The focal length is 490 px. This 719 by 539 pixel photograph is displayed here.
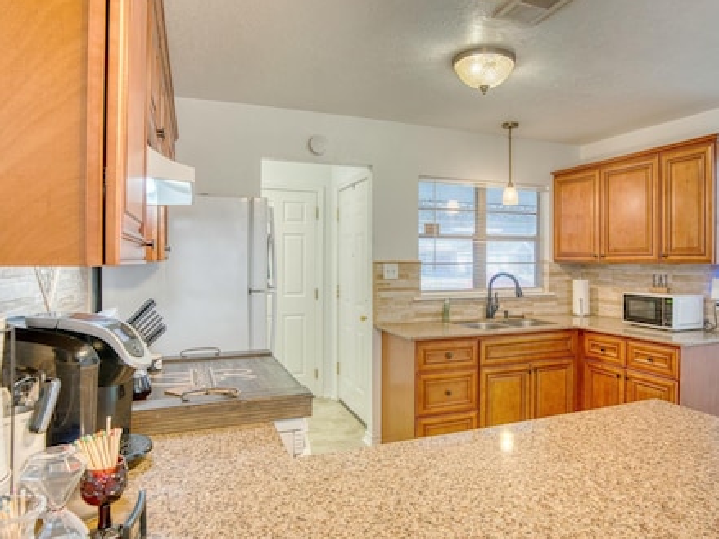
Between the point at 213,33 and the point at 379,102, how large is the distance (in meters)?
1.22

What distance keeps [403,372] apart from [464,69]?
1.93 meters

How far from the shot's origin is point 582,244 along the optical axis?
3887mm

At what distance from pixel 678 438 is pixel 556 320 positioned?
2.82 meters

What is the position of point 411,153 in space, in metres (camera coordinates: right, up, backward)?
(0.41, 0.90, -3.74)

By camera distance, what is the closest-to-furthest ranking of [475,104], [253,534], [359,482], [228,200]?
[253,534], [359,482], [228,200], [475,104]

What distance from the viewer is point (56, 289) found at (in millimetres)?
1636

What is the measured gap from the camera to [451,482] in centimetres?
104

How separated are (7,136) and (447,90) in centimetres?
263

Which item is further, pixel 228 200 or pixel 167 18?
pixel 228 200

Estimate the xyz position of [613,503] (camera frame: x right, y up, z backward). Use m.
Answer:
(0.50, -0.46, -0.93)

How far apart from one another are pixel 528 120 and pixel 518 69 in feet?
3.41

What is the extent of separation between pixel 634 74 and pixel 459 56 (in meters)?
1.04

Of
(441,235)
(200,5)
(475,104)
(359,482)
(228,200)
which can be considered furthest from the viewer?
(441,235)

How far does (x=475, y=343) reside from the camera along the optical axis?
3.27 m

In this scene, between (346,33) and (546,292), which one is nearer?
(346,33)

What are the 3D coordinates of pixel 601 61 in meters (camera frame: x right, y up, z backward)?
(1.25, 1.07, -2.43)

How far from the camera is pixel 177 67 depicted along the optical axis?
2663 mm

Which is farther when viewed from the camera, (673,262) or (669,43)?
(673,262)

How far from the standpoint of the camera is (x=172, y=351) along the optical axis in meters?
2.54

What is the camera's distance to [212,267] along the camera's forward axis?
104 inches

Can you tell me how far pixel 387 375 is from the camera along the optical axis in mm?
3558

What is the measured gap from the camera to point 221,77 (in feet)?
9.25
